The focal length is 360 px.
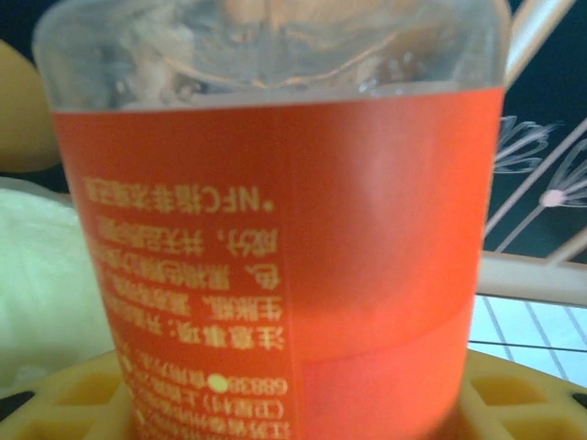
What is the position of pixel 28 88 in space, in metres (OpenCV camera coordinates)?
(-0.269, -0.137, 0.367)

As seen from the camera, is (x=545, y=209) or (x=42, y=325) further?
(x=545, y=209)

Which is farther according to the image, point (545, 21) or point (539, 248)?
point (539, 248)

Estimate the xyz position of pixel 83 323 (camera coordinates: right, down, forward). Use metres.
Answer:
(-0.188, 0.091, 0.324)

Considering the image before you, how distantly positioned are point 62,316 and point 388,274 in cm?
35.4

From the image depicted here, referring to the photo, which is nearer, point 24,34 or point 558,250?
point 24,34

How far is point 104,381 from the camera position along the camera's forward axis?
6.9 cm

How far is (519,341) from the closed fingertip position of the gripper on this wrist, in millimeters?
725

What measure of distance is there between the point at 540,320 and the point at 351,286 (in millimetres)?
833

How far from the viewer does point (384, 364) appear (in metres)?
0.055

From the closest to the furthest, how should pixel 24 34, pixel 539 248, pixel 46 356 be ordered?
pixel 24 34, pixel 46 356, pixel 539 248

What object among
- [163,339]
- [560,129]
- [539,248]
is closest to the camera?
[163,339]

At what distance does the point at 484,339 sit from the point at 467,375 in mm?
671

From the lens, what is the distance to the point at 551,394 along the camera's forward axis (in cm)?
6.3

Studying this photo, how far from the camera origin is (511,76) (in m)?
0.383

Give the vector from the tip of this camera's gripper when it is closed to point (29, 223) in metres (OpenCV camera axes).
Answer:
(-0.182, -0.033, 0.155)

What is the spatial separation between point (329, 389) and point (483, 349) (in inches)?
27.07

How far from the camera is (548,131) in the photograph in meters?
0.441

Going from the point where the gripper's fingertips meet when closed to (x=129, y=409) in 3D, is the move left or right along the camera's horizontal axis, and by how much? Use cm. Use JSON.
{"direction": "left", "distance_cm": 2.8}

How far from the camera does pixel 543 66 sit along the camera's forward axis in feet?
1.240

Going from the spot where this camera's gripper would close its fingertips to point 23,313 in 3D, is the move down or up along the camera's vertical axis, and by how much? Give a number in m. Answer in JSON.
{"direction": "down", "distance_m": 0.047}

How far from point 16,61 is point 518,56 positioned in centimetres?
49.8

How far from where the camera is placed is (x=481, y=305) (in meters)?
0.690

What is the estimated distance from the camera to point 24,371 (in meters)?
0.373

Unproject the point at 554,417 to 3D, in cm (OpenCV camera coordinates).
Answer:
(4.2, 3.1, 5.7)

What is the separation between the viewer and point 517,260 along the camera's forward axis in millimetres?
650

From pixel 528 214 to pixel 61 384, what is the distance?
2.101ft
